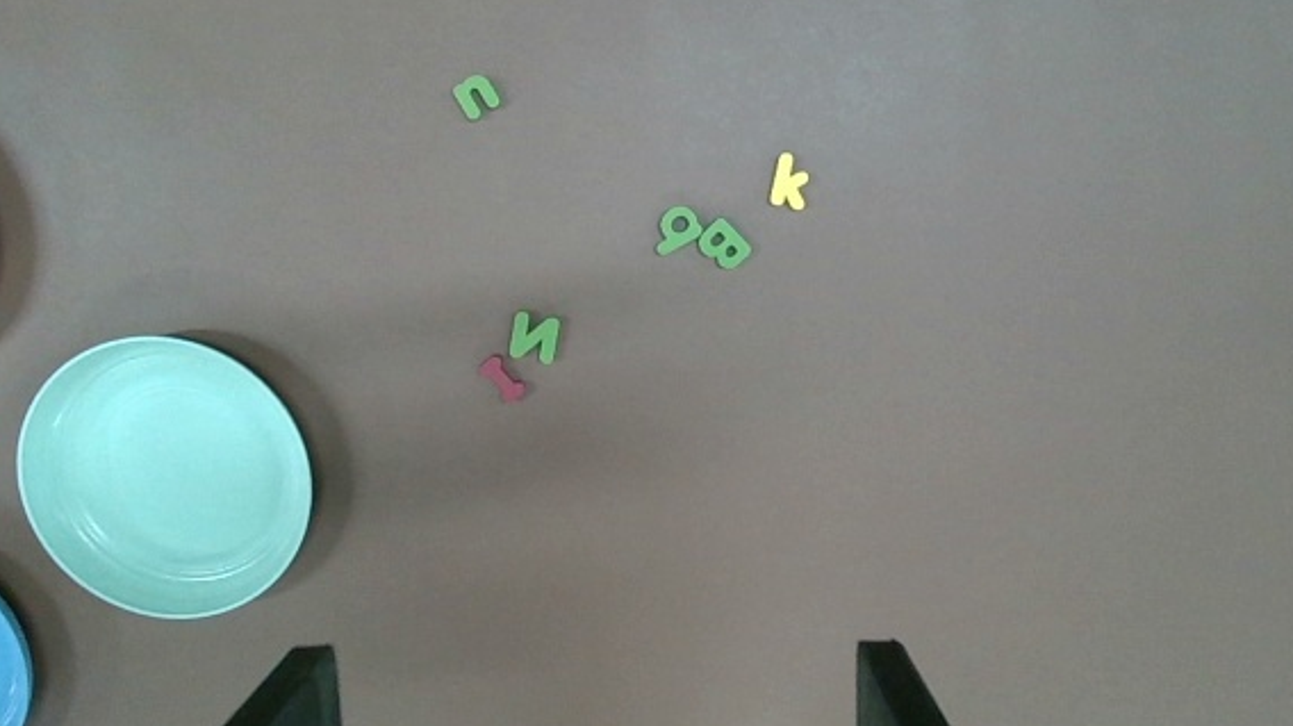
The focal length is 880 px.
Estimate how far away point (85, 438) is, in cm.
59.9
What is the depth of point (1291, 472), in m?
0.600
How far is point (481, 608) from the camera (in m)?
0.628
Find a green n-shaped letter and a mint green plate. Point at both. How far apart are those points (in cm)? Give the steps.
Green n-shaped letter: pixel (540, 337), depth: about 58.8 cm
Mint green plate: pixel (160, 458), depth: about 60.5 cm
Offset in the image plane: about 27.9 cm
Depth offset = 60.5 - 58.8 = 1.7 cm
Total distance = sqrt(offset in the image plane^2 + depth offset^2) = sqrt(27.9^2 + 1.7^2) = 28.0 cm
